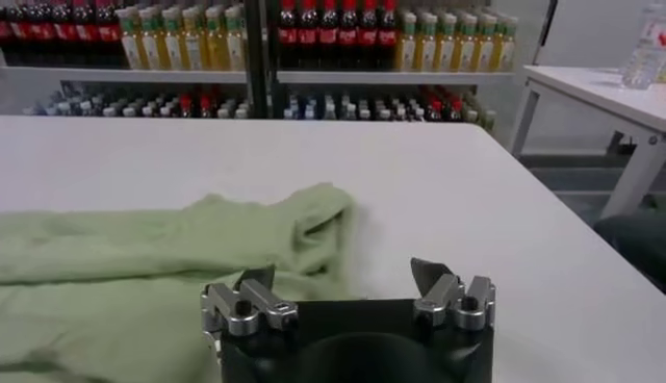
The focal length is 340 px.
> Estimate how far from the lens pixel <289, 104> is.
approximately 139 cm
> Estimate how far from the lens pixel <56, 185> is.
approximately 40 cm
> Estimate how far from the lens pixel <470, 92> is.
approximately 153 cm
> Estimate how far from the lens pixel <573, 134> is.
approximately 211 cm
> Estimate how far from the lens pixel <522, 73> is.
approximately 121 cm
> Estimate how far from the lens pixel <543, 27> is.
approximately 112 cm
